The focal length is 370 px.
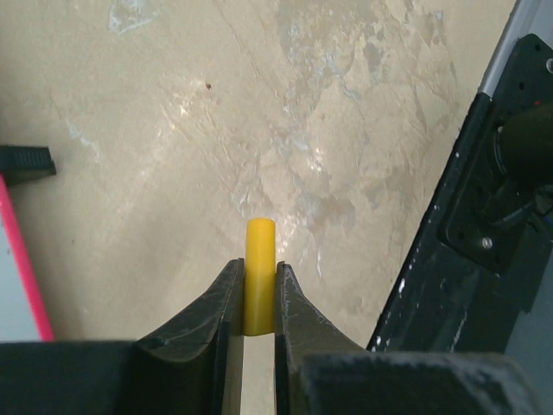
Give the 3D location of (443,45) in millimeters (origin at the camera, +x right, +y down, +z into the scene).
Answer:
(136, -132, 299)

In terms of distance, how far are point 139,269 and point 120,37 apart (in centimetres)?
14.0

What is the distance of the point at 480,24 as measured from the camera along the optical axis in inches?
12.31

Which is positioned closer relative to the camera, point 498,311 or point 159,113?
point 159,113

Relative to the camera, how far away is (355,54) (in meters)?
0.27

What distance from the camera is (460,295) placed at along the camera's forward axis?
0.936ft

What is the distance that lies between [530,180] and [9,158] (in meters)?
0.33

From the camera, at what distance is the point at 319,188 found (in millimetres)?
260

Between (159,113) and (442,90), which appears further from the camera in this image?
(442,90)

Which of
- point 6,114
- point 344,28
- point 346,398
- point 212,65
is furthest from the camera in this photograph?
point 344,28

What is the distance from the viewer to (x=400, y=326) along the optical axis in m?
0.27

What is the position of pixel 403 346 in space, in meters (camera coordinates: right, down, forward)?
(0.094, 0.103, 0.271)

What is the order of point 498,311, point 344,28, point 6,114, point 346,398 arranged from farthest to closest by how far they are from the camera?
point 498,311 → point 344,28 → point 6,114 → point 346,398

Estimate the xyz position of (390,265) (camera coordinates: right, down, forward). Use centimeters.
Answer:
(8.5, 4.4, 27.5)

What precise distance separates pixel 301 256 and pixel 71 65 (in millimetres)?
182

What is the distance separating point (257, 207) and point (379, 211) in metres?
0.09

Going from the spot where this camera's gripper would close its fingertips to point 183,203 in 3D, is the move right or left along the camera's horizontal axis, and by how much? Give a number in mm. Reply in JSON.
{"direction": "left", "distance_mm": 52}

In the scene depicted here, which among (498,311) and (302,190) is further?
(498,311)

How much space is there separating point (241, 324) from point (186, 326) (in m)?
0.04

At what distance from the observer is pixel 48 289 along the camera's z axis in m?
0.21

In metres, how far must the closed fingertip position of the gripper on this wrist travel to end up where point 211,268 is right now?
0.09

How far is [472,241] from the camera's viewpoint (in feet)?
0.93

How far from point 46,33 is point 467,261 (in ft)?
1.06

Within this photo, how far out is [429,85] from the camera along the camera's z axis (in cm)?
29.3

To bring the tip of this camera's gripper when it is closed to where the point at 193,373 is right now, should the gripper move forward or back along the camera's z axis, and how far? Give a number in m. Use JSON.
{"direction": "back", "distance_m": 0.094}

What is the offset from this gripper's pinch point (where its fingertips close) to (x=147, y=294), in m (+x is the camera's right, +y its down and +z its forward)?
(-0.071, 0.026, 0.074)

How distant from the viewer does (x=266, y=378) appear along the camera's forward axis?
9.54 inches
